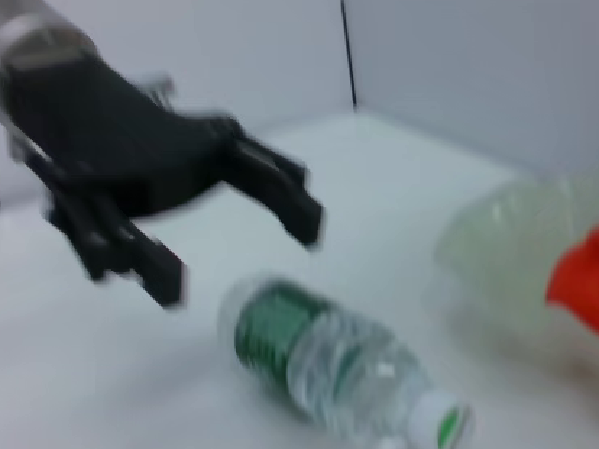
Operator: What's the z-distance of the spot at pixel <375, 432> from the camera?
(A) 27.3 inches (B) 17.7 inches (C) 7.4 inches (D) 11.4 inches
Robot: B
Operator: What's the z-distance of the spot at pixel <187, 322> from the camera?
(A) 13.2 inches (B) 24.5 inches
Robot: B
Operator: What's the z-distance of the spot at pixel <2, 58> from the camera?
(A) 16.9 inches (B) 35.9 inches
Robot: A
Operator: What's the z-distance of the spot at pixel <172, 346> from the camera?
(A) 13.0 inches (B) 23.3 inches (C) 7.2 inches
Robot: B
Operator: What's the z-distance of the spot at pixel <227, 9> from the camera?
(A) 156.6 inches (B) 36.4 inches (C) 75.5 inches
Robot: B
